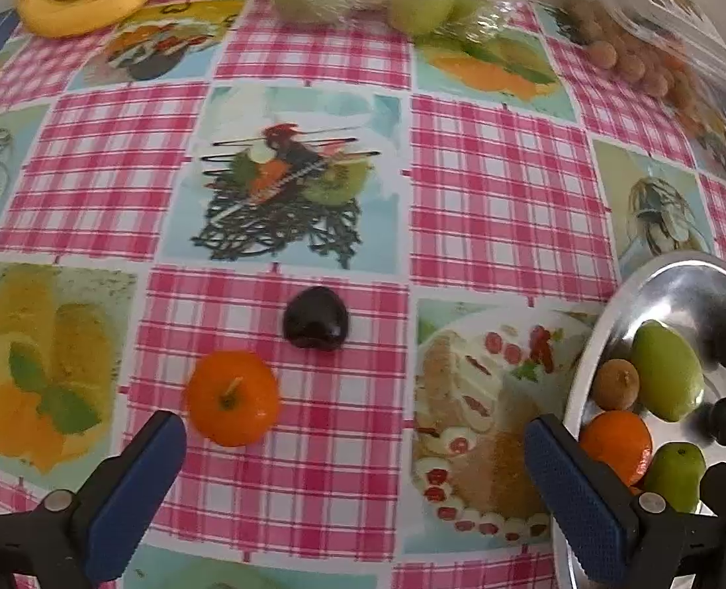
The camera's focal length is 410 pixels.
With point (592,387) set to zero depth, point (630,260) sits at 37 mm.
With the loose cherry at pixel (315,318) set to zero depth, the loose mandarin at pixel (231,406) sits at -22 mm.
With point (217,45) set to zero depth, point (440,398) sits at -58 mm.
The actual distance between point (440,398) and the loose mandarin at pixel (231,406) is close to 86 mm.
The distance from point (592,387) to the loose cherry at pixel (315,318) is 129 mm.
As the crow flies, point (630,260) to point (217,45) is 295 mm.
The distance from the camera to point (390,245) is 187 mm.
